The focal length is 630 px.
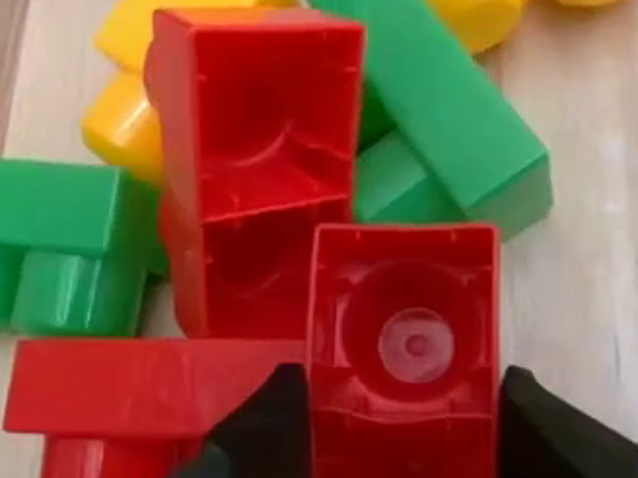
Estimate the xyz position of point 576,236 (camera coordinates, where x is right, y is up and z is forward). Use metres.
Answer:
(0.057, 0.001, 0.138)

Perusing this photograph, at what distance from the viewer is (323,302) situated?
0.100m

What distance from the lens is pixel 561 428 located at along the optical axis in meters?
0.077

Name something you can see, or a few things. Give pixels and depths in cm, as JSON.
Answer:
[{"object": "hollow red block", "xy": [399, 440], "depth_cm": 9.3}]

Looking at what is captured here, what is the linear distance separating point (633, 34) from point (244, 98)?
0.095 m

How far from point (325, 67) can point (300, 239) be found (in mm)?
33

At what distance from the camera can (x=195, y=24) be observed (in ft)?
0.353

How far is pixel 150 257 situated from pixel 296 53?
6.8cm

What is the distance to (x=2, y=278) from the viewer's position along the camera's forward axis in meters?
0.157

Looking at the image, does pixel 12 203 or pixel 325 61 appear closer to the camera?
pixel 325 61

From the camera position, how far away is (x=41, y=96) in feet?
0.641

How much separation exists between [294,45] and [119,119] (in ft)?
0.176

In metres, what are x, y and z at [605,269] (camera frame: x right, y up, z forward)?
(0.063, -0.007, 0.134)

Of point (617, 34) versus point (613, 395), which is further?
point (617, 34)

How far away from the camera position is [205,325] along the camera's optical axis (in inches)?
5.09

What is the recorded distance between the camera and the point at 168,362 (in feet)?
0.408

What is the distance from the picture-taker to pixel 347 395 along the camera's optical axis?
96mm

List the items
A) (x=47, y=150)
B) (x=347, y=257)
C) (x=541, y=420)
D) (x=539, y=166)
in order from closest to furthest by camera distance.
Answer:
(x=541, y=420), (x=347, y=257), (x=539, y=166), (x=47, y=150)
